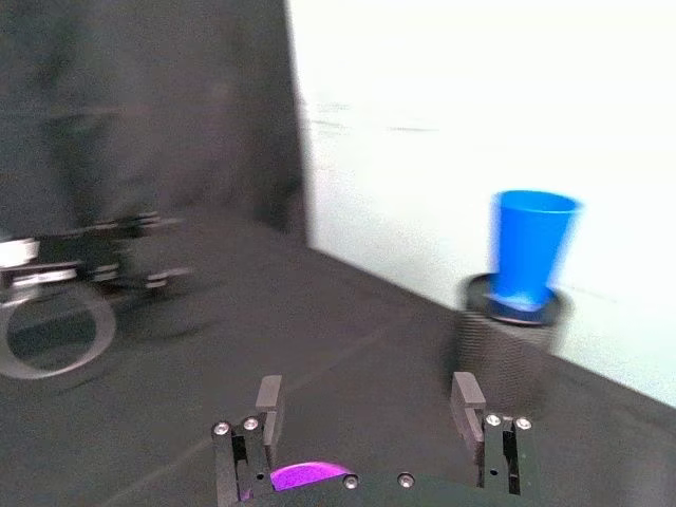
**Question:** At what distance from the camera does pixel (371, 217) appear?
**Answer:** 37.8 inches.

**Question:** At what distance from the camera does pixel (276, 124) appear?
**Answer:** 37.7 inches.

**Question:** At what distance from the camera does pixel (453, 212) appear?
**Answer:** 30.8 inches.

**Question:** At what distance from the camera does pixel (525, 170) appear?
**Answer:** 25.9 inches.

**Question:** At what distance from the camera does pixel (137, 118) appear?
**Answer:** 30.3 inches.

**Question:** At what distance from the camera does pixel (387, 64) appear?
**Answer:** 31.8 inches.

